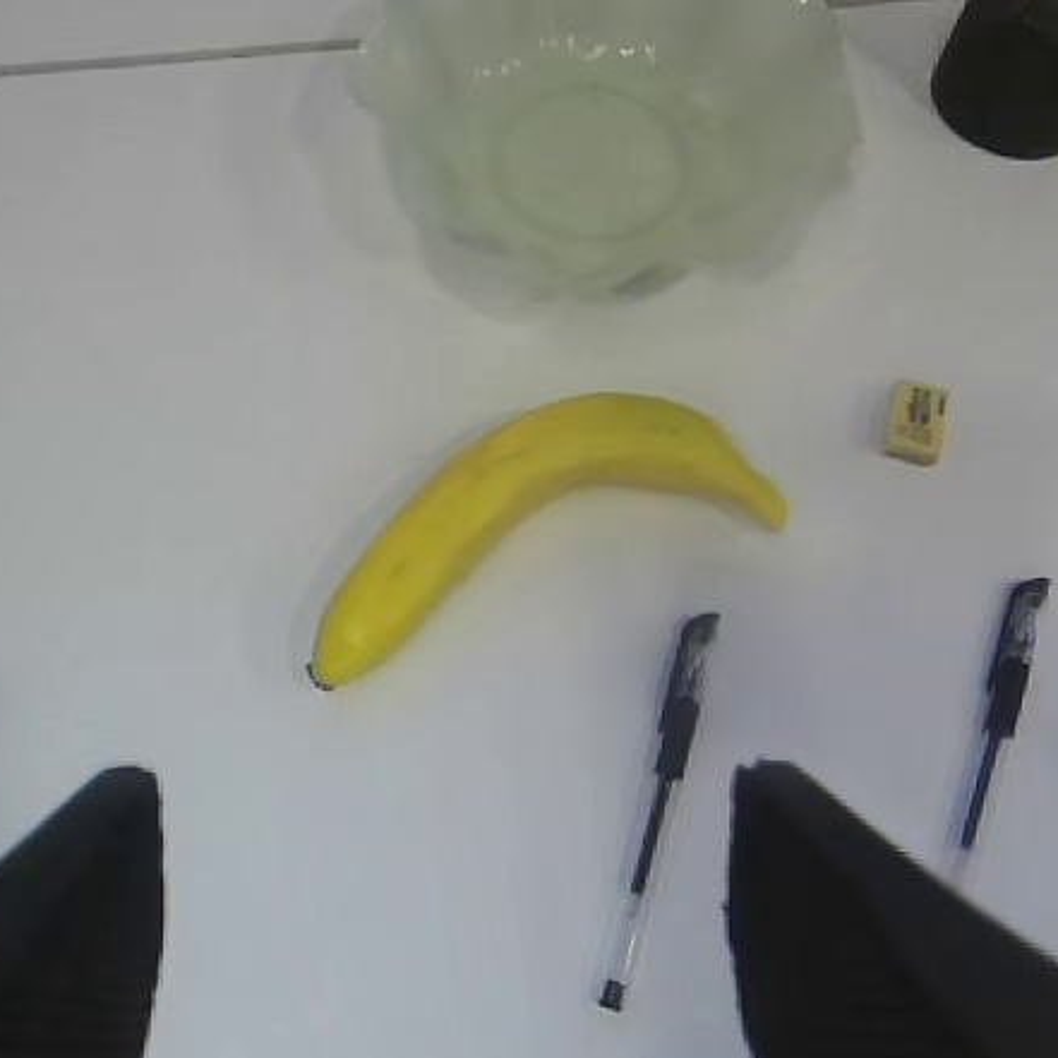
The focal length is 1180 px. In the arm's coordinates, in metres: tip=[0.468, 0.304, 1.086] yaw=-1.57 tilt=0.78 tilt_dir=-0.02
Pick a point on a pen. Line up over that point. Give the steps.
Pen: at (663, 804)
Going straight down, the gripper lands at: (414, 997)
Gap right in the picture ≈ 0.091 m
Gap up in the picture ≈ 0.066 m
Picture right, in the arm's axes = (cos(yaw), sin(yaw)) = (cos(-1.57), sin(-1.57)) = (0.001, -1.000)
Picture up, in the arm's axes = (-sin(yaw), cos(yaw)) = (1.000, 0.001)
Move = gap right × picture right + gap up × picture up = 0.091 × (0.001, -1.000) + 0.066 × (1.000, 0.001) = (0.066, -0.091) m
Target = tip + move = (0.468, 0.304) + (0.066, -0.091) = (0.534, 0.213) m
Length of the move = √(0.066² + (-0.091)²) = 0.112 m
Lined up already (within 0.02 m)? 0.112 ≥ 0.02, so no
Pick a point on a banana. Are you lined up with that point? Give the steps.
Banana: at (521, 505)
Going straight down, the gripper lands at: (414, 997)
Gap right in the picture ≈ 0.040 m
Gap up in the picture ≈ 0.178 m
Picture right, in the arm's axes = (cos(yaw), sin(yaw)) = (cos(-1.57), sin(-1.57)) = (0.001, -1.000)
Picture up, in the arm's axes = (-sin(yaw), cos(yaw)) = (1.000, 0.001)
Move = gap right × picture right + gap up × picture up = 0.040 × (0.001, -1.000) + 0.178 × (1.000, 0.001) = (0.178, -0.040) m
Target = tip + move = (0.468, 0.304) + (0.178, -0.040) = (0.646, 0.264) m
Length of the move = √(0.178² + (-0.040)²) = 0.182 m
Lined up (within 0.02 m)? 0.182 ≥ 0.02, so no
